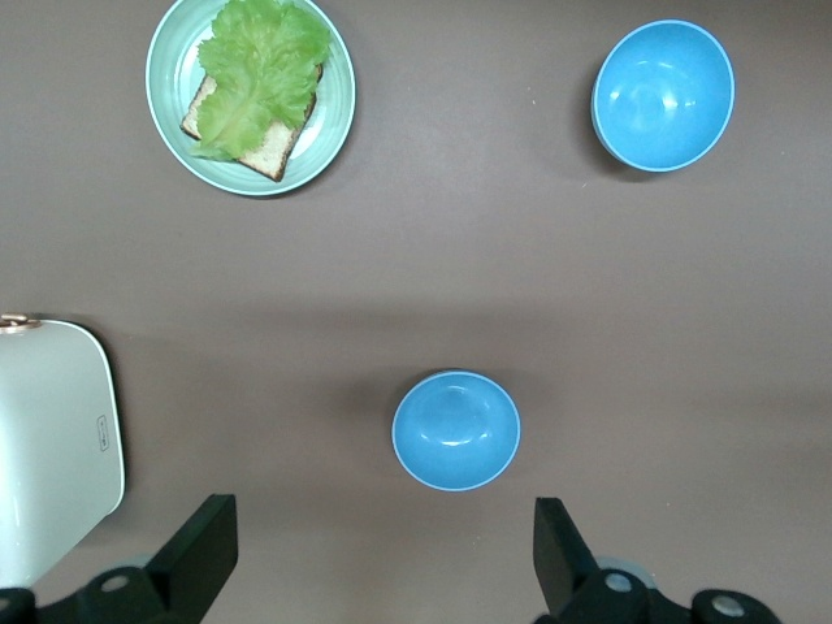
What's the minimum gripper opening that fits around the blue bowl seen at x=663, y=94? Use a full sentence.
The blue bowl seen at x=663, y=94 is approximately 134 mm in width.
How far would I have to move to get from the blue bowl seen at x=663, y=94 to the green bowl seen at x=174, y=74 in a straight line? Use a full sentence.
The real-world distance between the blue bowl seen at x=663, y=94 and the green bowl seen at x=174, y=74 is approximately 490 mm.
